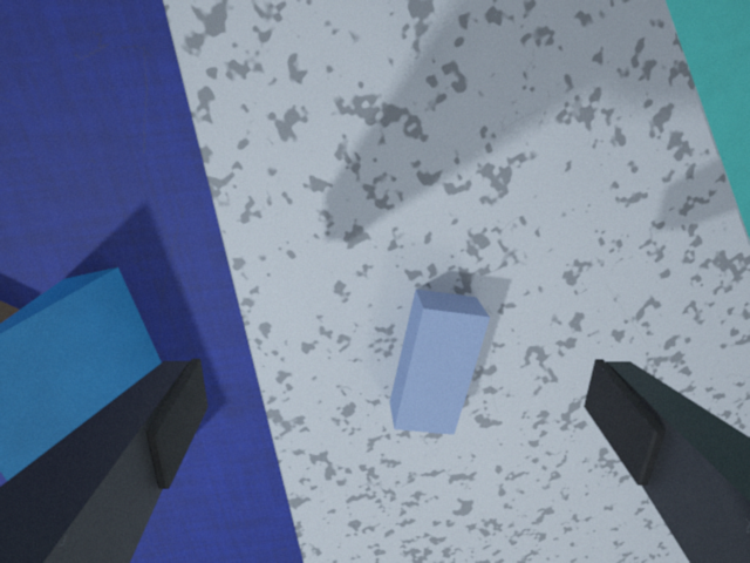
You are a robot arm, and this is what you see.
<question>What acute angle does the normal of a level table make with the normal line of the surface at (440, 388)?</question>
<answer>0 deg.</answer>
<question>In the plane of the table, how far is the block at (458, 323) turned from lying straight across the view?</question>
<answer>80 deg.</answer>
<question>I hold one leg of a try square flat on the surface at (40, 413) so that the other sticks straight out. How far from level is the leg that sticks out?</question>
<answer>19 deg.</answer>
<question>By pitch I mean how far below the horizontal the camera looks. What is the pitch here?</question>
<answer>67 deg.</answer>
